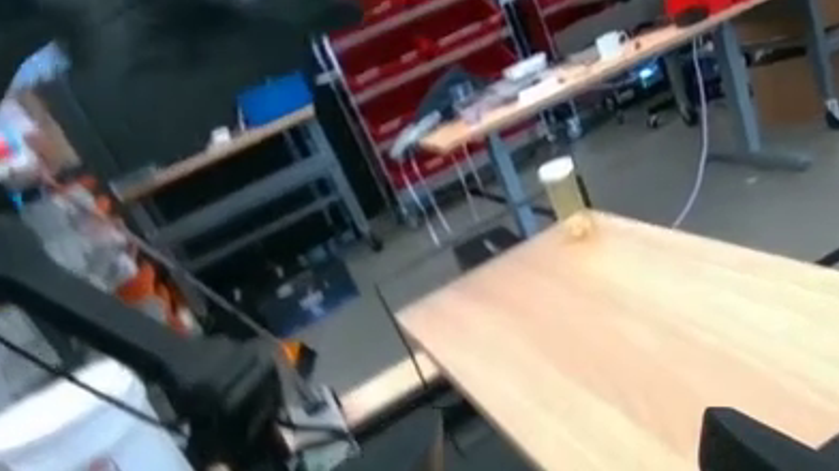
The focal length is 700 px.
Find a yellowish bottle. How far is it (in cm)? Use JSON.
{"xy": [559, 183], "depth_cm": 55.5}
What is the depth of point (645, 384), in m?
0.35
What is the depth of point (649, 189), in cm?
346.6
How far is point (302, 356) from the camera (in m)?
3.17
